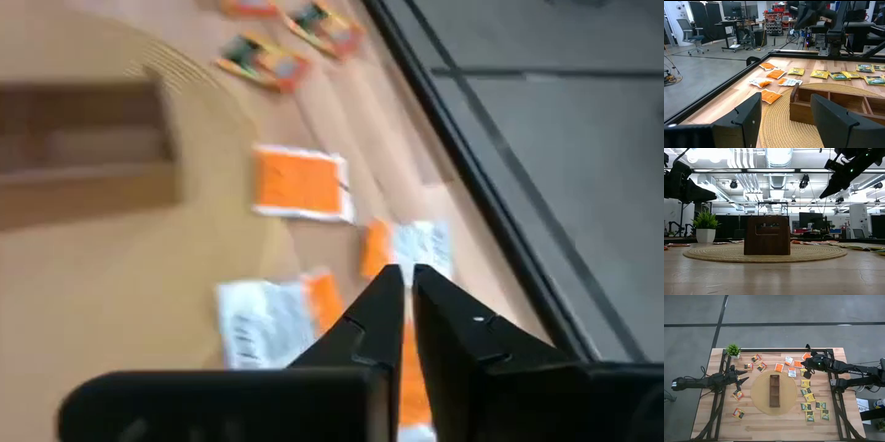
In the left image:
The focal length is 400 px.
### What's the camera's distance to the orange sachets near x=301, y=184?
34.2 cm

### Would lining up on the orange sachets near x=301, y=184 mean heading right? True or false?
false

